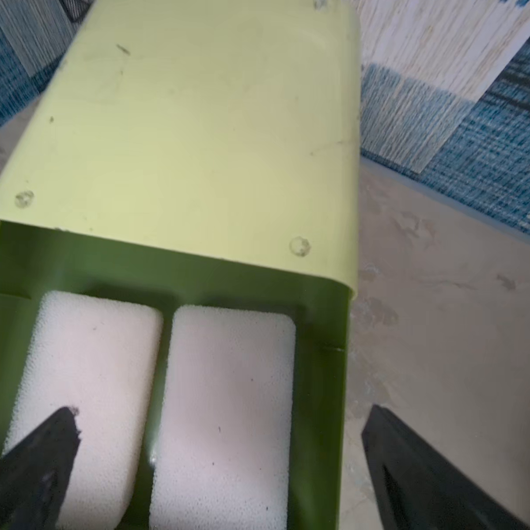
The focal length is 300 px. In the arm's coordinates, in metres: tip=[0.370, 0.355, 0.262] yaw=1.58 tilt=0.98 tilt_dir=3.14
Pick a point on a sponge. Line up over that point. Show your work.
Sponge: pixel (96, 337)
Where the gripper would land: (220, 437)
Error right in the image ≈ -0.075 m
Error up in the image ≈ 0.048 m
Image right, in the arm's axes = (cos(yaw), sin(yaw)) = (cos(1.58), sin(1.58)) = (-0.009, 1.000)
Image up, in the arm's axes = (-sin(yaw), cos(yaw)) = (-1.000, -0.009)
Move = error right × image right + error up × image up = -0.075 × (-0.009, 1.000) + 0.048 × (-1.000, -0.009) = (-0.047, -0.075) m
Target = tip + move = (0.370, 0.355) + (-0.047, -0.075) = (0.323, 0.280) m
Length of the move = √((-0.047)² + (-0.075)²) = 0.089 m
Lined up before the move (within 0.02 m)? 0.089 ≥ 0.02, so no
